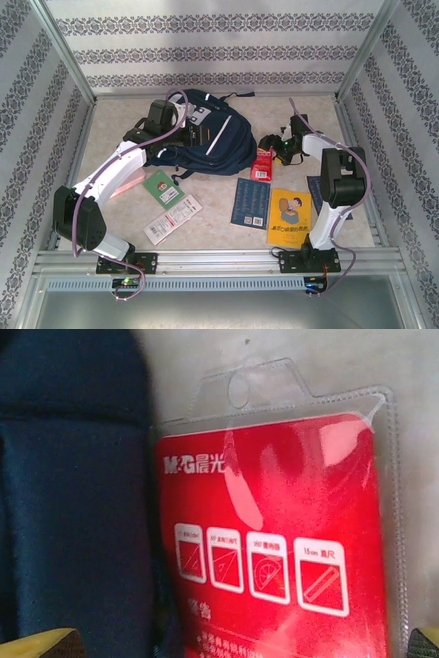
Tell me which of point 178,404 and the packet located at 283,585 is more distant from the lens. Answer in a sentence. Ranking point 178,404 and the packet located at 283,585 by depth, the farther comes out as point 178,404.
ok so point 416,368 and the bag located at 41,504, which one is further away from the camera in this shot
Answer in a sentence. Between point 416,368 and the bag located at 41,504, the more distant from the lens is the bag located at 41,504.
By what amount is point 172,531 deeper than point 258,491? Answer in a sentence. Behind point 258,491, at a greater camera distance, sits point 172,531, by 2.6 centimeters.
Say the depth of point 55,517. Answer in a sentence. Measured from the camera, point 55,517 is 10.4 centimeters away.
Tell me how far into the scene point 431,593 sits, measured from the camera. Answer in a sentence. Point 431,593 appears at a camera distance of 9.2 centimeters.
how far is it the packet located at 283,585 to the bag located at 41,504
Answer in a sentence. Measured in 3D, the distance from the packet located at 283,585 to the bag located at 41,504 is 6.6 centimeters.
